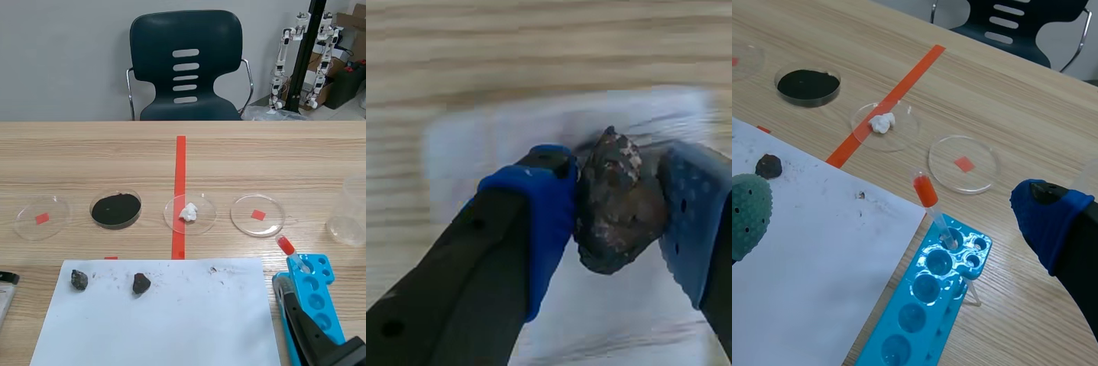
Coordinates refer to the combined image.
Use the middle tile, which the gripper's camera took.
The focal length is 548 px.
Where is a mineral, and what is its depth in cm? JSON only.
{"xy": [612, 187], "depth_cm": 13.9}
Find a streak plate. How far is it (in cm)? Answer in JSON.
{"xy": [483, 138], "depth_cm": 12.8}
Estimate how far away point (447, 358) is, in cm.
8.2
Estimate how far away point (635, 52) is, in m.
0.122
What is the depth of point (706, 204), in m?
0.124
